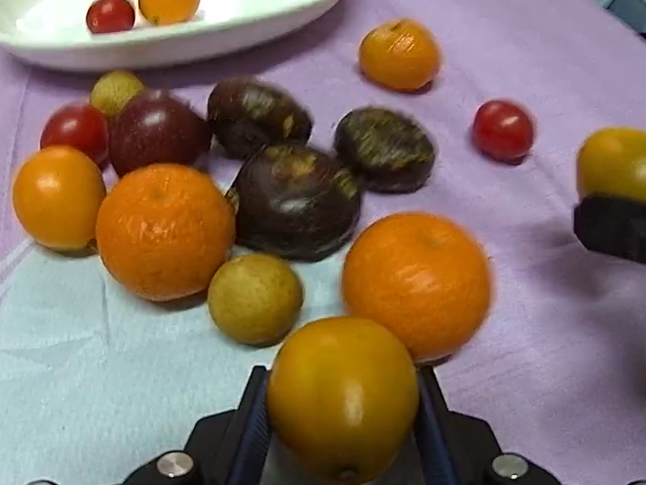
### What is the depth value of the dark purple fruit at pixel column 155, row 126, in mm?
150 mm

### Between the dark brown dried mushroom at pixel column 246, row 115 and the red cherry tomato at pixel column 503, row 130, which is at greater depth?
the red cherry tomato

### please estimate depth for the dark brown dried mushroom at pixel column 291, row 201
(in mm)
149 mm

